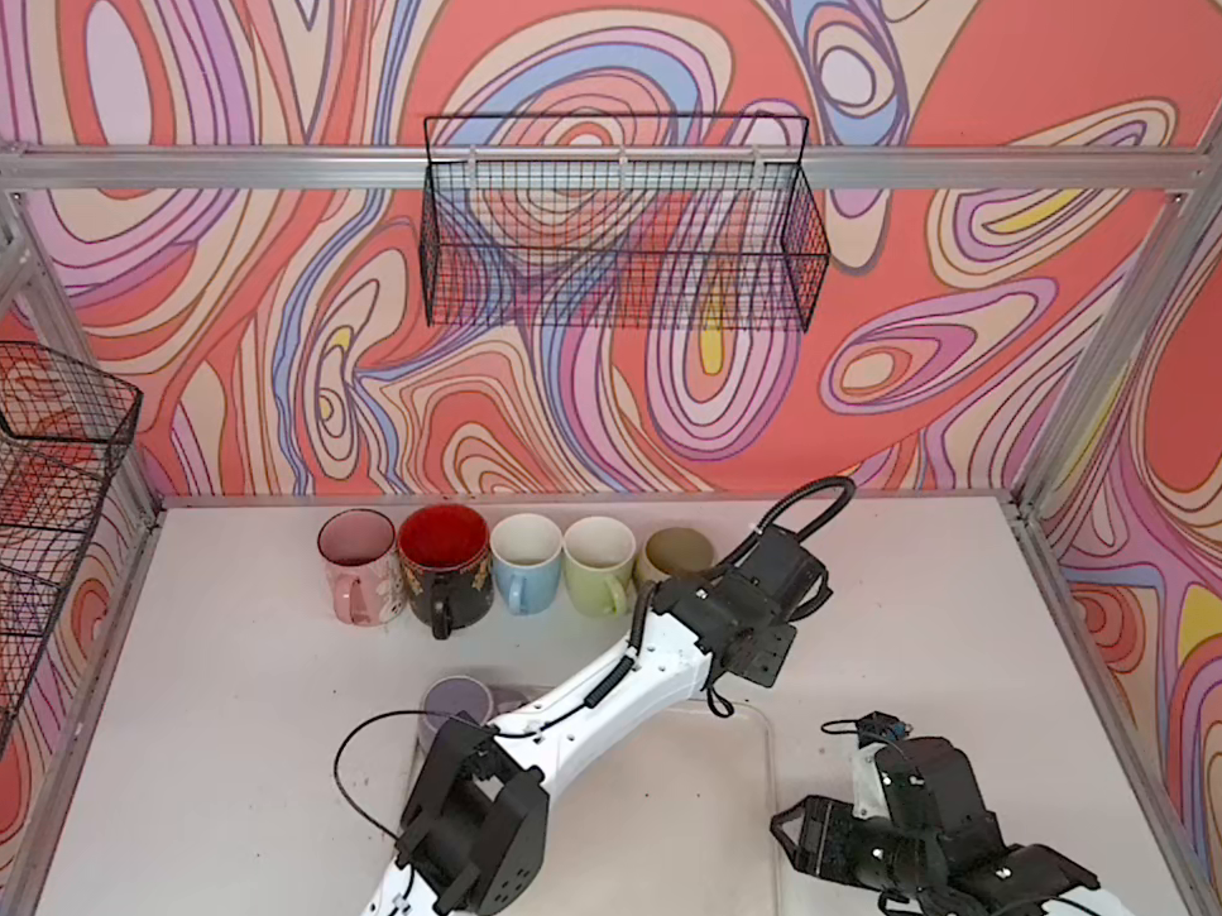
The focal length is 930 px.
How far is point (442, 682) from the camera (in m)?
0.943
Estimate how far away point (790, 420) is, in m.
1.184
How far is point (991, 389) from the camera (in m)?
1.153
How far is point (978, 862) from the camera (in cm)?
66.4
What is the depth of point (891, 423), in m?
1.189
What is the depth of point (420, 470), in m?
1.236
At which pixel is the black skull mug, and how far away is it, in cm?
(446, 564), 102.0 cm
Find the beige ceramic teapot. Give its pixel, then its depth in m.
(659, 551), 1.092 m
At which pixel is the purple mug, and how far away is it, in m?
(455, 695), 0.940 m
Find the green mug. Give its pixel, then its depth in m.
(599, 566), 1.028 m
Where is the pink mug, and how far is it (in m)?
(356, 550), 1.064 m
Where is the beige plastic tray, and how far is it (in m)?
(667, 837), 0.917 m
